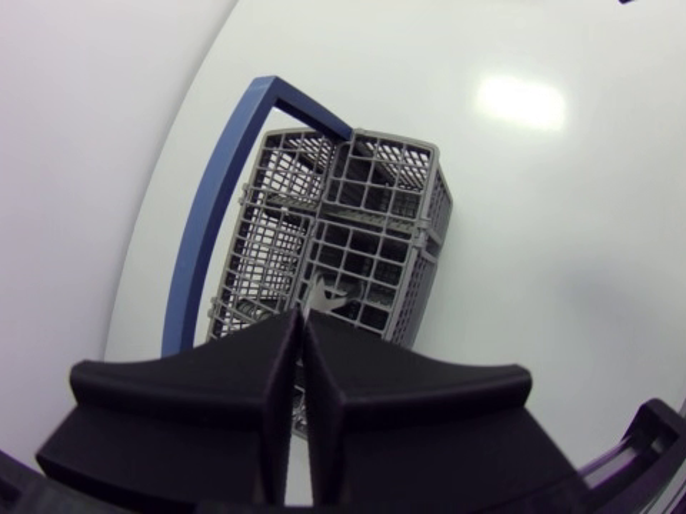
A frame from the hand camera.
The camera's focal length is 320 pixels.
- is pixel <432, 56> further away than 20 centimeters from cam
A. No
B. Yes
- B
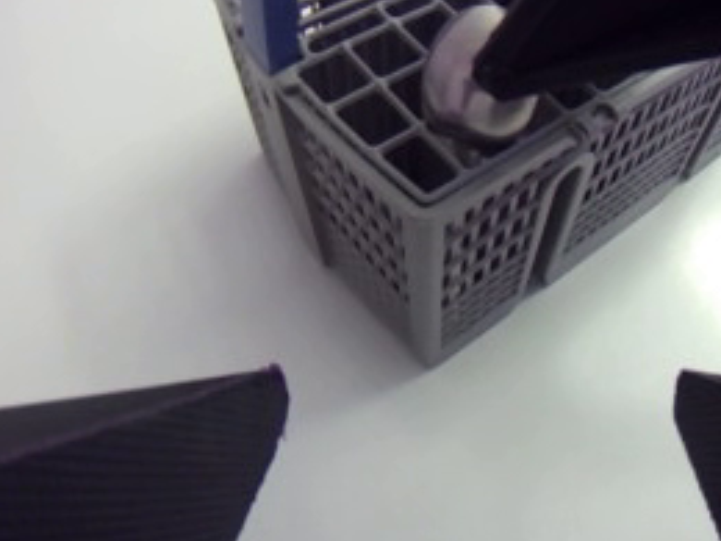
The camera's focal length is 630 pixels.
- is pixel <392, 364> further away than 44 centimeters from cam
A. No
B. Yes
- A
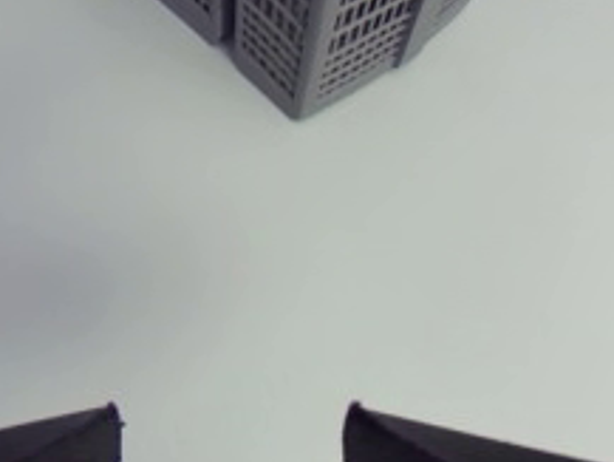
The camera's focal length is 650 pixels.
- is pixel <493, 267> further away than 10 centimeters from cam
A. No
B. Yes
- B
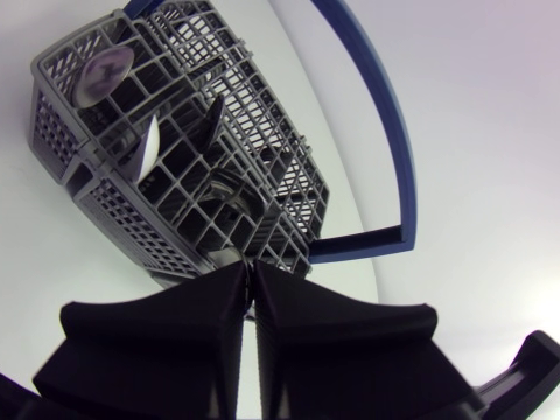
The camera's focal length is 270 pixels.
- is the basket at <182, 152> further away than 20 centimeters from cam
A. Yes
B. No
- B
